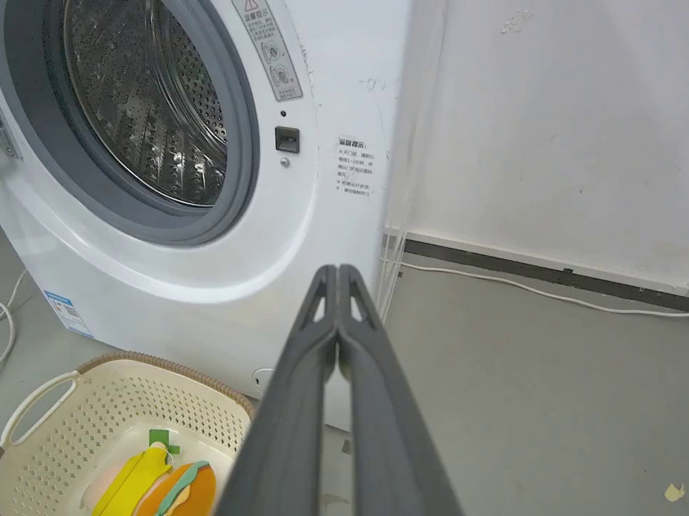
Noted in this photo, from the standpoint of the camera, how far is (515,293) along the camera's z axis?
2.857ft

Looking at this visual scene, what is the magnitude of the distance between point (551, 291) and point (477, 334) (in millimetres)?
251

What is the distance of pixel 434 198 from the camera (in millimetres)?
865

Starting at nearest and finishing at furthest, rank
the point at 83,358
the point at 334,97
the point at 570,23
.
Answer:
the point at 334,97
the point at 570,23
the point at 83,358

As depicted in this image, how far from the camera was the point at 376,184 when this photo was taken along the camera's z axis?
293 millimetres

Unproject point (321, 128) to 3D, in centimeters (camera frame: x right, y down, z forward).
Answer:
(-1.9, -10.4, 27.8)

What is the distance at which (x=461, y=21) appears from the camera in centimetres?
64.9

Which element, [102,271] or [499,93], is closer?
[102,271]

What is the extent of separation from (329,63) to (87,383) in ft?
1.79

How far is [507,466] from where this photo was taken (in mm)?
565

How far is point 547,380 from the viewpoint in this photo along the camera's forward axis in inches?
27.10

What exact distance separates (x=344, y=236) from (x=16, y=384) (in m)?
0.73

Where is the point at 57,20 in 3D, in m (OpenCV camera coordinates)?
(-0.351, -0.291, 0.392)

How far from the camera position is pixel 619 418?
2.067ft

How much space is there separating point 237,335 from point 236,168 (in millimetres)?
249

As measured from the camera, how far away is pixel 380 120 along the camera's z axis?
0.859 feet

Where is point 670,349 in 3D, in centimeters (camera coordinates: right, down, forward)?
(69.3, 19.5, 75.0)

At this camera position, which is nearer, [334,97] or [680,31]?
[334,97]

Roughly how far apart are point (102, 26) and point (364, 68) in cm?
46.6

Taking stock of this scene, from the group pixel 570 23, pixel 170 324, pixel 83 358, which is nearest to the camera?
pixel 170 324

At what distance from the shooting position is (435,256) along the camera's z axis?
3.113 ft

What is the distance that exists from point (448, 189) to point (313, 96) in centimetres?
63.7

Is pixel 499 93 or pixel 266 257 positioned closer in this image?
pixel 266 257
